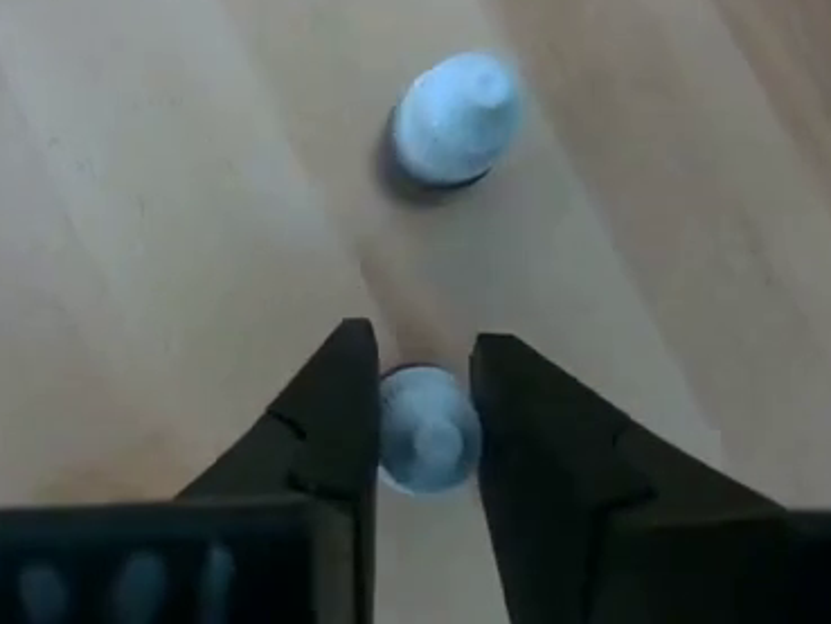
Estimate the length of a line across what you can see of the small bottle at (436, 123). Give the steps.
Physical size ≈ 2.0 cm
Edge pixels: (390, 123), (519, 123)
Size in the image = 519 - 390 = 129 px
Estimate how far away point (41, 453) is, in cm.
12.7
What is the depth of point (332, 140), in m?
0.14
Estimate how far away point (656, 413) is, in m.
0.14
